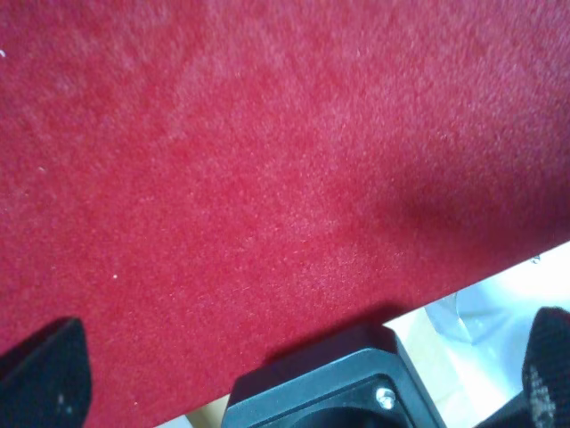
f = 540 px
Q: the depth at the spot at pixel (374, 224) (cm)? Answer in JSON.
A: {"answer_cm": 29}
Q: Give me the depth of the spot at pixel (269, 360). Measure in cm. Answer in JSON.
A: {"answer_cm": 32}
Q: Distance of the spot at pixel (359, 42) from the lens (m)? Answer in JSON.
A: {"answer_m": 0.27}
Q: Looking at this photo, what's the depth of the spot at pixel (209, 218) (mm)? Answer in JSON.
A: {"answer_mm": 300}
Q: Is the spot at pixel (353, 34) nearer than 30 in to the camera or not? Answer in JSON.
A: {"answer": true}
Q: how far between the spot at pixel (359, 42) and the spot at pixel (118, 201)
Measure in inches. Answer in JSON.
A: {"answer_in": 6}
